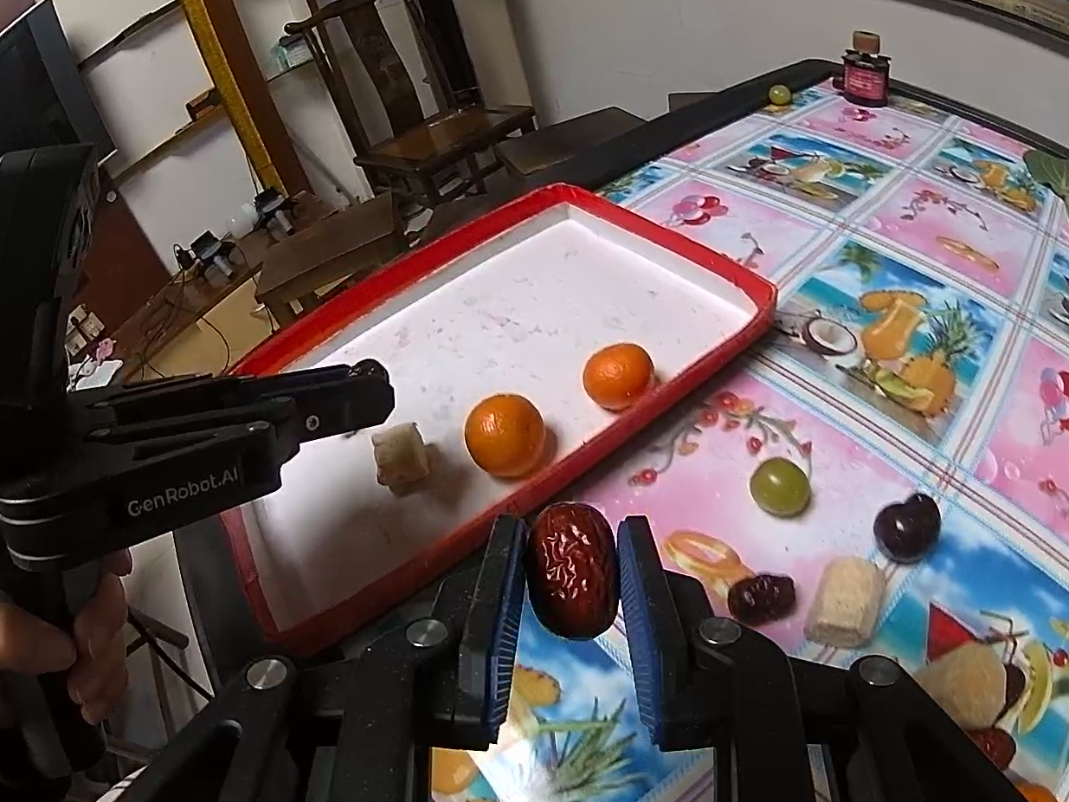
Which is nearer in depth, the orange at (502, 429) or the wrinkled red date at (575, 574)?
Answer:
The wrinkled red date.
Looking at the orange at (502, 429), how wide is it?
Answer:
36 mm.
